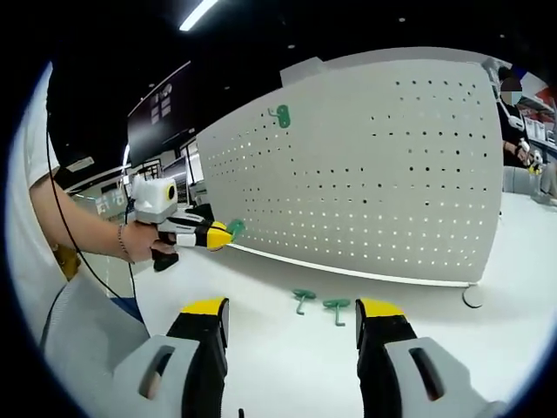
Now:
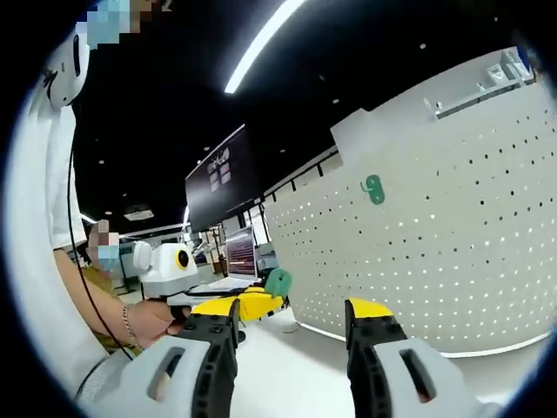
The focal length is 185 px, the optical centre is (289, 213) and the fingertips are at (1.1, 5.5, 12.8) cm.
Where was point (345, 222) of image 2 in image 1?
[259, 143]
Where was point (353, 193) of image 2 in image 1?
[266, 119]
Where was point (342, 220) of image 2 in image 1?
[256, 142]
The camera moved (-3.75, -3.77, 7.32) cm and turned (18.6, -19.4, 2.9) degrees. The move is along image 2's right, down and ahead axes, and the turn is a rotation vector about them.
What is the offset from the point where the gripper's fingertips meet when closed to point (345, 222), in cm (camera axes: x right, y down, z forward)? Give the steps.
In image 1: (259, 143)
Lens distortion: too large to triangulate
Depth by eye: about 31.6 cm
Right of the camera: about 10.1 cm
Down from the camera: about 1.5 cm
From the fingertips = (right, down, depth) - fingertips = (10.1, 1.5, 31.6) - (1.1, 5.5, 12.8) = (9.0, -4.0, 18.8) cm
Between the fingers? no
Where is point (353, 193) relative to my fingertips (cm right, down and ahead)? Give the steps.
In image 1: (266, 119)
Lens distortion: too large to triangulate
Depth by eye: about 29.3 cm
Right of the camera: about 10.8 cm
Down from the camera: about -3.4 cm
From the fingertips = (right, down, depth) - fingertips = (10.8, -3.4, 29.3) - (1.1, 5.5, 12.8) = (9.7, -8.9, 16.5) cm
Between the fingers? no
